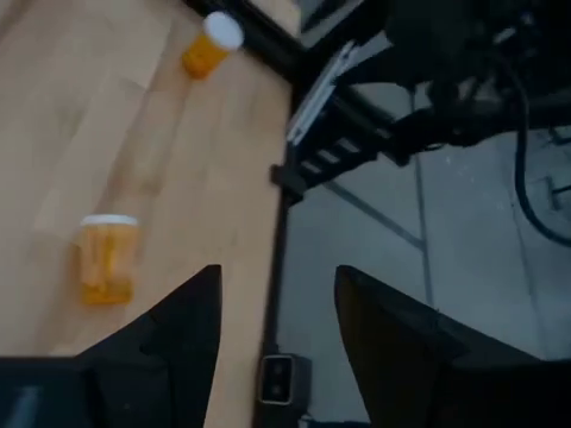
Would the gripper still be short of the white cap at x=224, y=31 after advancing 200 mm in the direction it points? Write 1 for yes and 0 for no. 1
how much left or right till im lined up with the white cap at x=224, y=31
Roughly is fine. left: 4 cm
